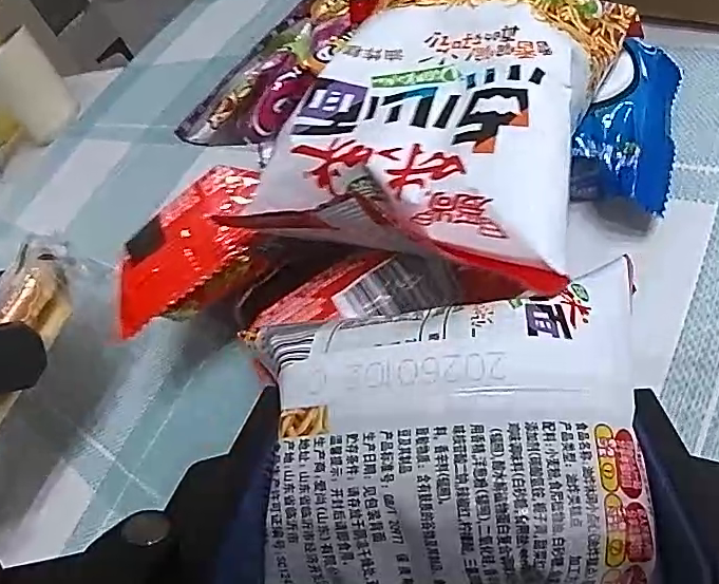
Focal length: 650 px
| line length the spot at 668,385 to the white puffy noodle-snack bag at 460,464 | 3 inches |
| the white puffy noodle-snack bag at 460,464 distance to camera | 3 inches |
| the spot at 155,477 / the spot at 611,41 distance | 7 inches |
